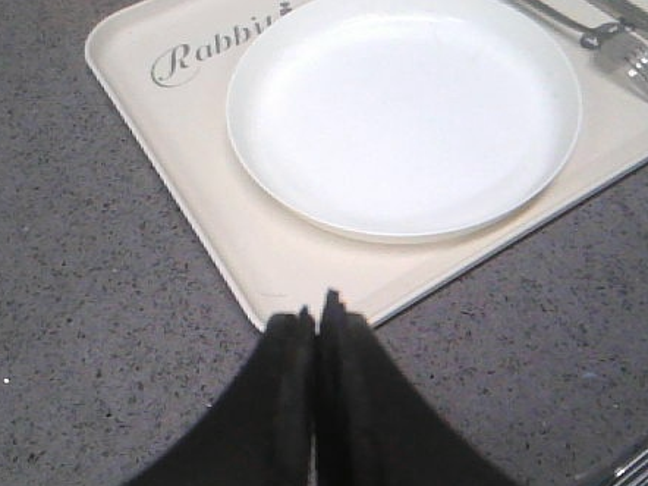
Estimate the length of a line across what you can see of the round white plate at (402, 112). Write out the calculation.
Actual size: about 18.1 cm
Edge pixels: (227, 113), (579, 113)
Apparent size = 579 - 227 = 352 px
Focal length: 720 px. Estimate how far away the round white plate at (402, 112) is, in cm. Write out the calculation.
Distance = focal length * actual size / apparent size = 720 * 18.1 / 352 = 37.0 cm
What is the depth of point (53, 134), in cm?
40.6
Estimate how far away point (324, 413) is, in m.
0.104
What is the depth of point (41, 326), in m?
0.332
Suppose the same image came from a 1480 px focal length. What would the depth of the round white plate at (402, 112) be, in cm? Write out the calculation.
Distance = focal length * actual size / apparent size = 1480 * 18.1 / 352 = 76.1 cm
